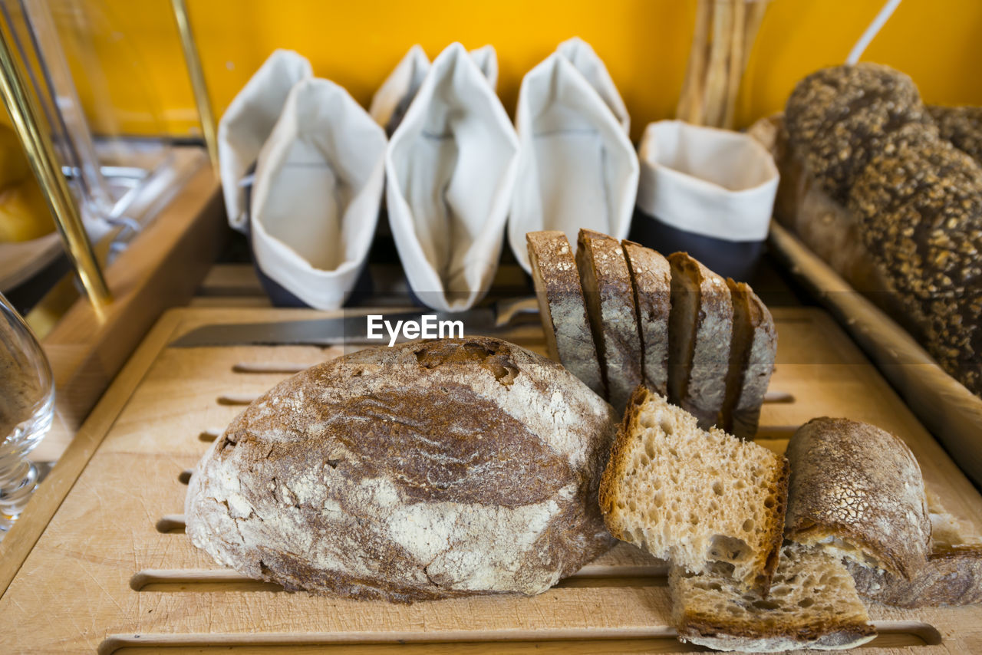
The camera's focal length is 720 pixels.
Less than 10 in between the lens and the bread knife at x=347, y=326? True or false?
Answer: False
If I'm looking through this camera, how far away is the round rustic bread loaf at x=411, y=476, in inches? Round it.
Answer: 13 in
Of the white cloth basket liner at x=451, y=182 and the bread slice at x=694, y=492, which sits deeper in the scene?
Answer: The white cloth basket liner
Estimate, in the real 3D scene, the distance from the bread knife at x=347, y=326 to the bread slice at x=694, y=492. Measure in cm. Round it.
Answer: 28 cm
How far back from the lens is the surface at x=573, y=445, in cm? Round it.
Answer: 36 cm
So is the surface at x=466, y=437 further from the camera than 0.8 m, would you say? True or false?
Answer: False
